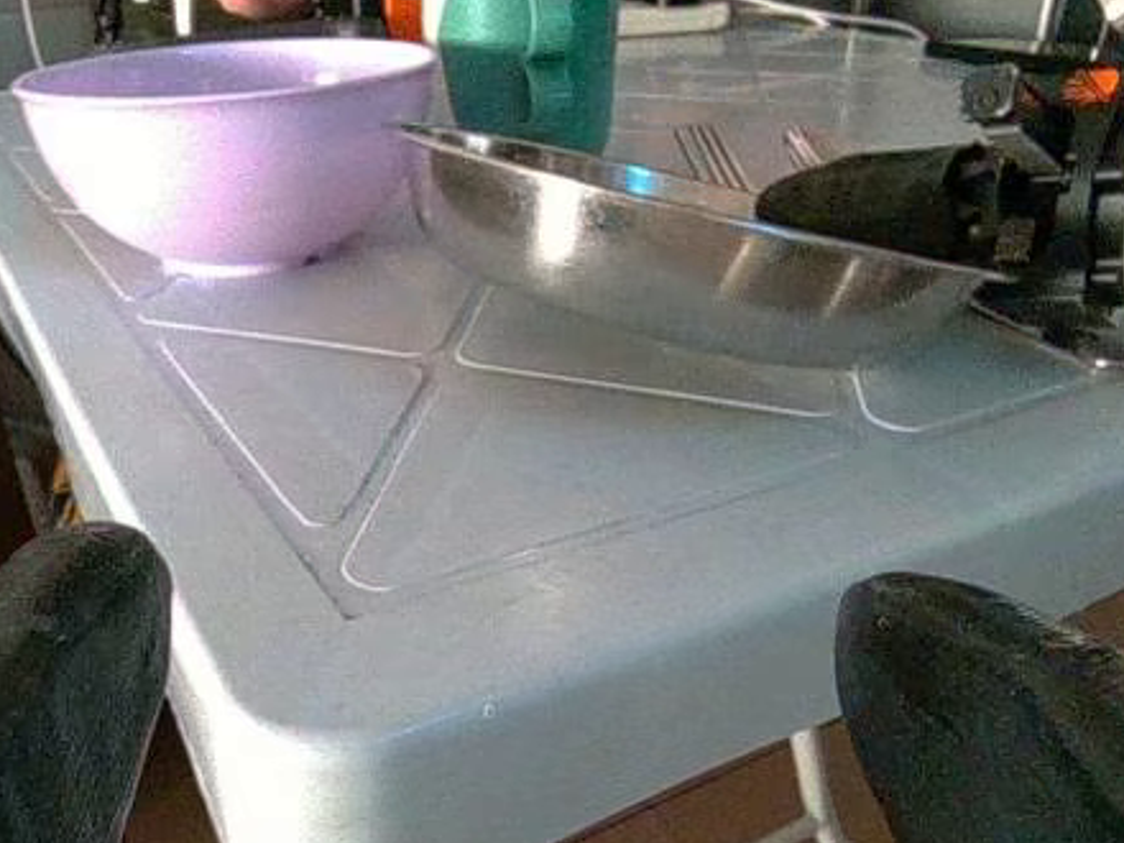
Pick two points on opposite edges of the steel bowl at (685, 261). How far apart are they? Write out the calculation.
Physical span ≈ 12.7 cm
Edge pixels: (411, 195), (940, 324)
Span in pixels = √((940 - 411)² + (324 - 195)²) = 545 px
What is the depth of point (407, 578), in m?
0.199
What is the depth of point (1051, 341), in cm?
27.5
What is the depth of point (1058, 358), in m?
0.268
